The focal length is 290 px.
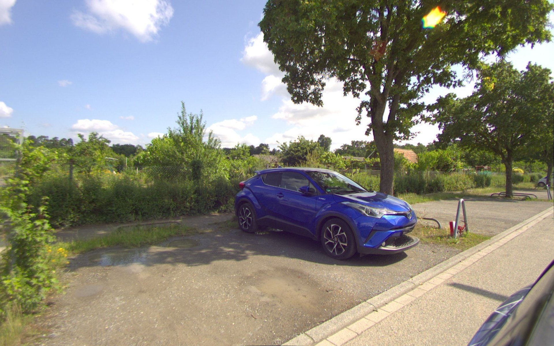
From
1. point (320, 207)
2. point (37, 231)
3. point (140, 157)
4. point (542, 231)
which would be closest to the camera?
point (320, 207)

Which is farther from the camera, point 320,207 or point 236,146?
point 236,146

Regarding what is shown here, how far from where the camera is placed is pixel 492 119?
16.9 metres

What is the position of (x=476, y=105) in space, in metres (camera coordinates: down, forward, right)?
(-3.71, 17.11, 12.16)

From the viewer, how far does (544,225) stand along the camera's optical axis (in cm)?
827

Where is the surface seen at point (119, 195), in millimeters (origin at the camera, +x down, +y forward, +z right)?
(650, 7622, -4087)

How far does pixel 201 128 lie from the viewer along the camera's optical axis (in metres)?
13.4

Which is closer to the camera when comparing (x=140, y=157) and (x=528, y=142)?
(x=140, y=157)

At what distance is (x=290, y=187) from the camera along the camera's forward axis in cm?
614

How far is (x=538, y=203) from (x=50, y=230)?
65.2ft

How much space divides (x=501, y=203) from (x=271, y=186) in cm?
1320

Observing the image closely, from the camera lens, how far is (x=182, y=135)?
12313mm

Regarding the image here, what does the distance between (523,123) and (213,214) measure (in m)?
17.0

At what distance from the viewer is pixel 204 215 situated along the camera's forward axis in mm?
8971

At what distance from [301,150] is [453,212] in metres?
17.2

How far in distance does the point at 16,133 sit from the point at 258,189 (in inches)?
279

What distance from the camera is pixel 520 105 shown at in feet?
51.1

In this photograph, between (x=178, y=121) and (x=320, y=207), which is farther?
(x=178, y=121)

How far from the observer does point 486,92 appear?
16998 millimetres

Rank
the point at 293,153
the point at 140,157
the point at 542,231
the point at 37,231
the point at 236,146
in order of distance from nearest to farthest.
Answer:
1. the point at 37,231
2. the point at 542,231
3. the point at 140,157
4. the point at 293,153
5. the point at 236,146

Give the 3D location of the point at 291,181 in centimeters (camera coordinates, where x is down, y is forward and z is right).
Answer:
(30, 747, 47)

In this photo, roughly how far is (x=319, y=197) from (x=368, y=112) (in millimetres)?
3701

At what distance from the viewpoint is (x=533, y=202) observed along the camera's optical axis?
1439 centimetres
